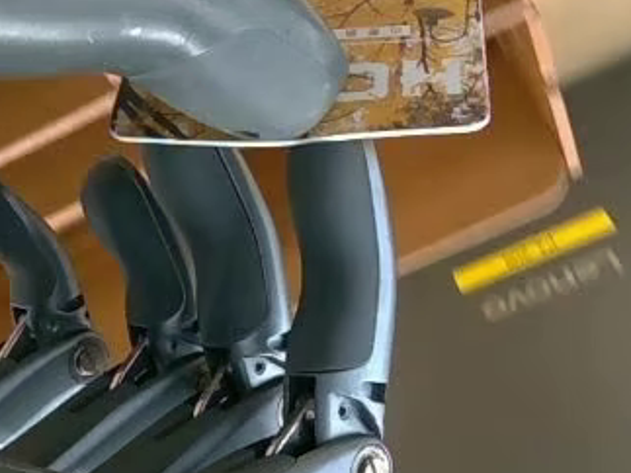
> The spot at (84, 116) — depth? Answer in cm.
23.5 cm.
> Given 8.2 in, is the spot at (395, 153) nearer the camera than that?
No.
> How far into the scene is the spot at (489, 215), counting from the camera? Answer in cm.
24.4 cm.
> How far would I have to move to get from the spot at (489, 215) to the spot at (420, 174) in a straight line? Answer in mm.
30 mm.
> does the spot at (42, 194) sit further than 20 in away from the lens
No.
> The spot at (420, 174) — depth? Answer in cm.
26.4 cm.
